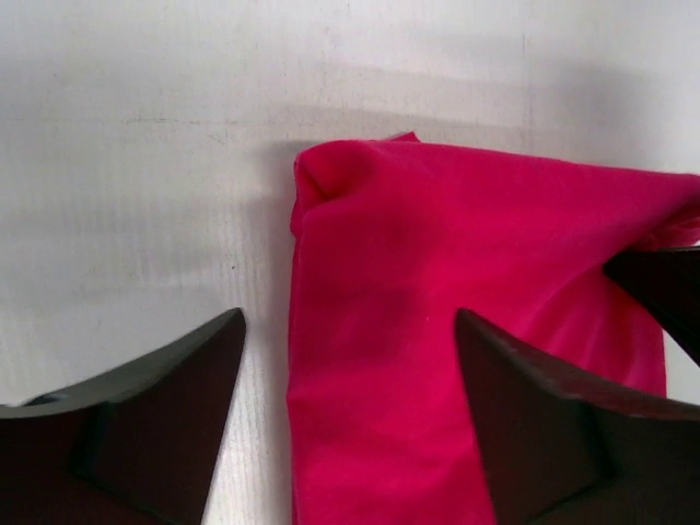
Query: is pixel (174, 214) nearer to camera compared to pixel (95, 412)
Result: no
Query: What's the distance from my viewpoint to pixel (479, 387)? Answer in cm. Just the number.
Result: 12.0
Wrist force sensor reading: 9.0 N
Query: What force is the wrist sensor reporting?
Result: The wrist sensor is reporting a force of 9.0 N.
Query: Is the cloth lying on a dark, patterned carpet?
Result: No, the cloth is lying on a plain, pale surface.
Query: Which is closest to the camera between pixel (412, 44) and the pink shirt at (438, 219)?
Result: pink shirt at (438, 219)
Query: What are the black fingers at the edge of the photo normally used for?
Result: Gripping and holding things
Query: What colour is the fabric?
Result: Bright pinkish red
